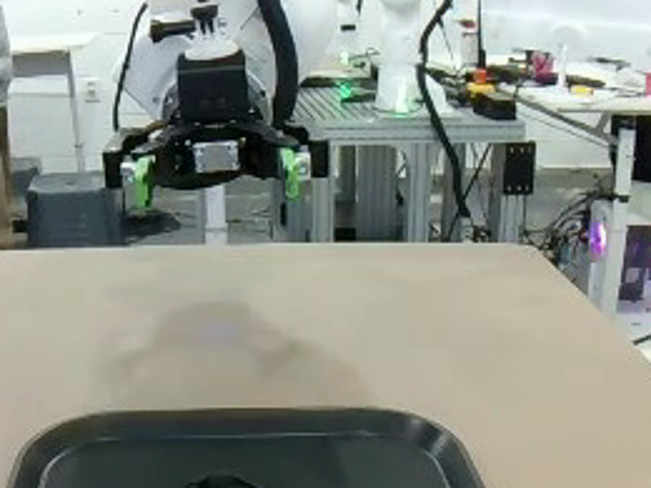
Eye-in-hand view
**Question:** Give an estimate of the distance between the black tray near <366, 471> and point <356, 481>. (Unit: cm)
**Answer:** 1.4 cm or so.

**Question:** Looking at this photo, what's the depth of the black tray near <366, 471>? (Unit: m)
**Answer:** About 0.525 m from the camera.

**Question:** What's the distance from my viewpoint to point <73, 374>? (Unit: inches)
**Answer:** Maybe 25.1 in.

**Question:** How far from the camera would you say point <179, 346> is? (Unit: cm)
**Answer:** Around 68.7 cm.

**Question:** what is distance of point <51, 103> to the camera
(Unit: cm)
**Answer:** 357.0 cm.

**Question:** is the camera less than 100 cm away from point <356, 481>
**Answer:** yes

